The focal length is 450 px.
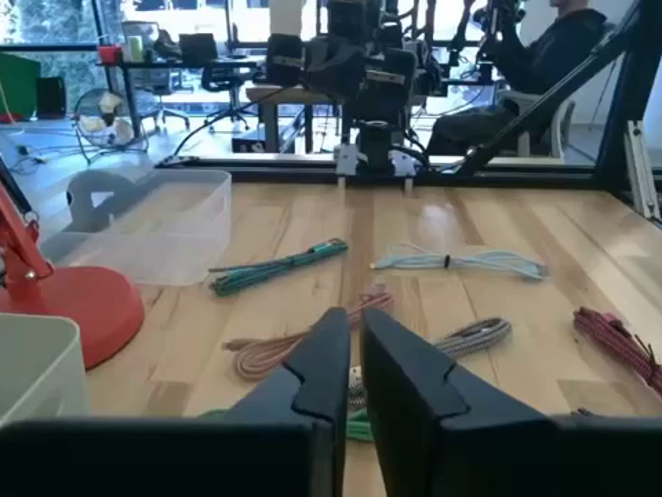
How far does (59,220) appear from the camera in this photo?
0.535 m

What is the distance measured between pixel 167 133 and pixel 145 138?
0.198 m

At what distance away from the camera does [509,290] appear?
44.7 cm

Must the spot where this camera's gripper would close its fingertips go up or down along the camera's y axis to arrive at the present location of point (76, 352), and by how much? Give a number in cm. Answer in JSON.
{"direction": "down", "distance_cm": 3.9}

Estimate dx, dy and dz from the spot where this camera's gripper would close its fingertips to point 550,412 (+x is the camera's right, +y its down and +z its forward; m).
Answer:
(0.142, 0.090, 0.195)

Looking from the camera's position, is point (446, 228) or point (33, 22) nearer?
point (446, 228)

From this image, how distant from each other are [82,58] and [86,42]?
17.9 centimetres

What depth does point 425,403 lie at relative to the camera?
63mm

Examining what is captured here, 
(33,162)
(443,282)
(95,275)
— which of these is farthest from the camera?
(33,162)

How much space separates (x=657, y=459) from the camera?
37 millimetres

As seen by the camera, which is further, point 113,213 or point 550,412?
point 113,213

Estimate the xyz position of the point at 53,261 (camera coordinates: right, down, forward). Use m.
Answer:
(-0.308, 0.014, 0.480)

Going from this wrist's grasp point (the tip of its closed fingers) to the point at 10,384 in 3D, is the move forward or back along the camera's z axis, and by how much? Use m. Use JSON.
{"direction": "forward", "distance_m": 0.178}

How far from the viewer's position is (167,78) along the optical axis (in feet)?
12.475

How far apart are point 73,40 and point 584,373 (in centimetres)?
482.1

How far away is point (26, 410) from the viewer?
0.677 feet

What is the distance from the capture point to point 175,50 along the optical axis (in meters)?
3.568

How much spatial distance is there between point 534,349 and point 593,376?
44 mm

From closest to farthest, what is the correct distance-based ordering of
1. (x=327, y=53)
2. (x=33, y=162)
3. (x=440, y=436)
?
1. (x=440, y=436)
2. (x=327, y=53)
3. (x=33, y=162)

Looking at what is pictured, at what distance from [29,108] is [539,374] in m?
5.191

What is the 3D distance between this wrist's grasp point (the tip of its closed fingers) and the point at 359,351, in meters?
0.261

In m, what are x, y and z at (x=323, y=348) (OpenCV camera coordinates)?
(-0.001, 0.018, 0.081)

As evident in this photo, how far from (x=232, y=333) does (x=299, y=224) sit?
9.45 inches

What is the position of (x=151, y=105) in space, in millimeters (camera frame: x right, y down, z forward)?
(-1599, -1267, 3904)

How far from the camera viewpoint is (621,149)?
67.7cm

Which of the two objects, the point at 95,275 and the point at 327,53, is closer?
the point at 95,275

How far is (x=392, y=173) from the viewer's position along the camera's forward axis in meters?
0.722
